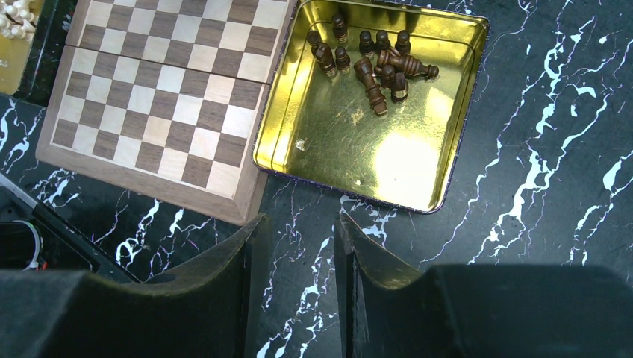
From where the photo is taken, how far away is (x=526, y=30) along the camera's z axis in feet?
0.99

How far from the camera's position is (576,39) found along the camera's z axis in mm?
291

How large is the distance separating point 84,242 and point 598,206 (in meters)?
0.54

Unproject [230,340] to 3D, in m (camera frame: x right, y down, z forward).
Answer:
(-0.022, 0.040, 0.082)

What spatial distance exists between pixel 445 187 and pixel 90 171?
1.239 ft

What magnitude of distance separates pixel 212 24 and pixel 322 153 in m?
0.18

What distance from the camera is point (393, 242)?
31.2 cm

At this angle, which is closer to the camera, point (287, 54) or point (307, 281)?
point (287, 54)

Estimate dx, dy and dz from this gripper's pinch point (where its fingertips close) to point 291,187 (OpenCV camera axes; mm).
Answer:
(-19, -12, 190)

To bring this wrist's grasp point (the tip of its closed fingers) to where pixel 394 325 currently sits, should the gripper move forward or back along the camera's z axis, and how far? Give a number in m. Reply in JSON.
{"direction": "back", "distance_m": 0.096}

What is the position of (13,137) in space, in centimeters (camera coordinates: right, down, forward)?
(-40.7, -6.0, 43.0)

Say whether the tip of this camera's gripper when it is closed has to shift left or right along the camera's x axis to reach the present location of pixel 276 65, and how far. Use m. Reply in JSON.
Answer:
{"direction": "left", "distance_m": 0.029}

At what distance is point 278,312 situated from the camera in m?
0.33

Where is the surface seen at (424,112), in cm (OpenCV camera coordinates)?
(10.3, -6.7, 31.0)

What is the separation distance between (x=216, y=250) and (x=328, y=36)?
29.6 cm

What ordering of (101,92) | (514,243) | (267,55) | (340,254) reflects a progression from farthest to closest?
(101,92), (267,55), (514,243), (340,254)

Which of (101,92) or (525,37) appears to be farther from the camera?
(101,92)

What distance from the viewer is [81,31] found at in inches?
15.15

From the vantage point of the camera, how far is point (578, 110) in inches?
11.26

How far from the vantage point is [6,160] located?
42.9 centimetres

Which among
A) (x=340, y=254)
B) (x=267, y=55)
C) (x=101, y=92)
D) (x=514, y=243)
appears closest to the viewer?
(x=340, y=254)

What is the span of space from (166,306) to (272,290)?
30.3cm

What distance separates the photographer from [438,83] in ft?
1.01

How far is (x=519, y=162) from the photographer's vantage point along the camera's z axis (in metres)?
0.29

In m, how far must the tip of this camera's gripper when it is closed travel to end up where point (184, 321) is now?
0.10

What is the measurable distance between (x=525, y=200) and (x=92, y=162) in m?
0.45
